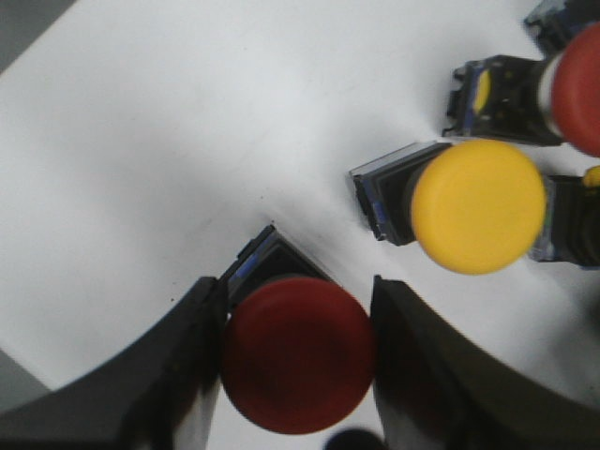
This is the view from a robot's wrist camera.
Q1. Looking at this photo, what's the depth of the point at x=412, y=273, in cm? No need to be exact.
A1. 21 cm

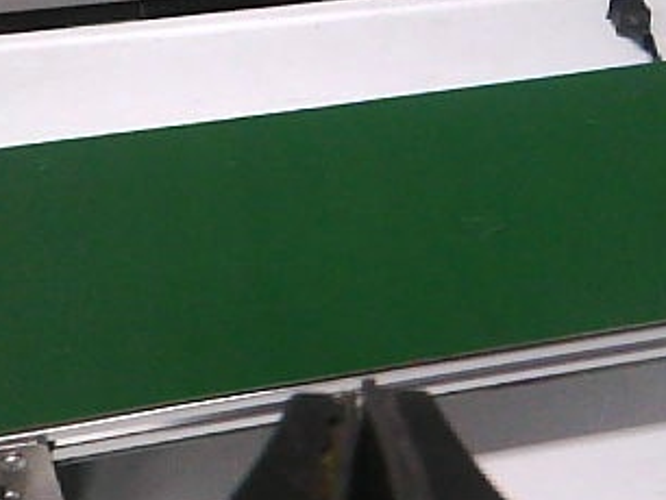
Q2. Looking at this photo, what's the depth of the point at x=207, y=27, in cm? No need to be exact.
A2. 64 cm

